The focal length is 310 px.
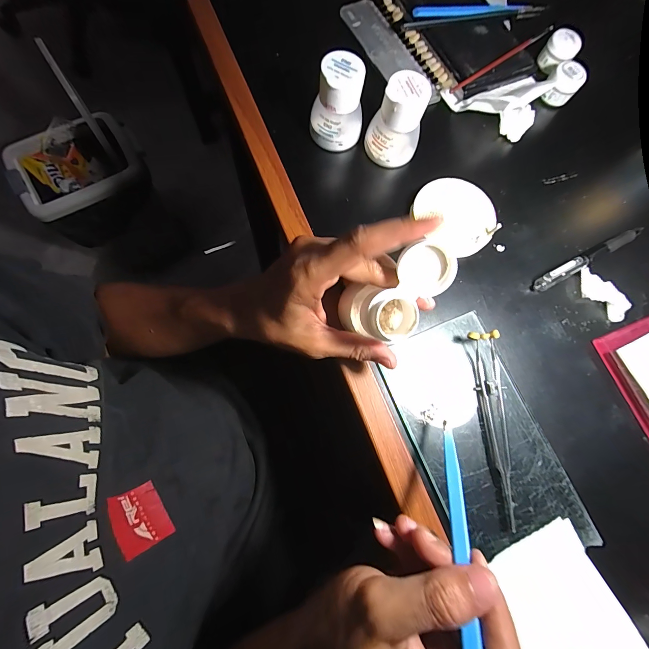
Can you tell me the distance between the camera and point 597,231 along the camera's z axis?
31.2 cm

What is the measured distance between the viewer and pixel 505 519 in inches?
9.21

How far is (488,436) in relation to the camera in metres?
0.25

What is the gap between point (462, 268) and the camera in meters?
0.29

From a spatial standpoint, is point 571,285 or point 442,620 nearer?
point 442,620

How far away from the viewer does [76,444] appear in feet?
0.71

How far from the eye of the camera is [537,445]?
0.25 m

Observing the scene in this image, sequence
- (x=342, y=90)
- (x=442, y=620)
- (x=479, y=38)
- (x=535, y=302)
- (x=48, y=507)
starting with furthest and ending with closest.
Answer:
1. (x=479, y=38)
2. (x=535, y=302)
3. (x=342, y=90)
4. (x=48, y=507)
5. (x=442, y=620)

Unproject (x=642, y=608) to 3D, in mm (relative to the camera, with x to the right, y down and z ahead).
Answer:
(239, 213, 234)

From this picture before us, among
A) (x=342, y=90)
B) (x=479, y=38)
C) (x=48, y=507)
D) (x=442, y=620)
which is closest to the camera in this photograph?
(x=442, y=620)

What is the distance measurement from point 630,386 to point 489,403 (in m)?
0.13

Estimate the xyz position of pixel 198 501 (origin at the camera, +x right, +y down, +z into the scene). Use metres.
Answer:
(-0.122, 0.170, 0.299)

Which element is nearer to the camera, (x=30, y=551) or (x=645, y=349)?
(x=30, y=551)

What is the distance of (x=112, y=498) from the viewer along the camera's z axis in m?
0.25

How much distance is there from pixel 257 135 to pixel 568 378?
0.36 m

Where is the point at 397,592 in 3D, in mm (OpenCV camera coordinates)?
(39, 143, 166)

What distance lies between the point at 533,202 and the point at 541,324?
129mm

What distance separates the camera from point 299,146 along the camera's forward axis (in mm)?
325

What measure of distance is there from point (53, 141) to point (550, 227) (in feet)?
3.54

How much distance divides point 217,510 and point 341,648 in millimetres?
187

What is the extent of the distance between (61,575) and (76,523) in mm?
28

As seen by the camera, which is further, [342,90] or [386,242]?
[342,90]

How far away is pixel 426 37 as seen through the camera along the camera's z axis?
0.34 metres
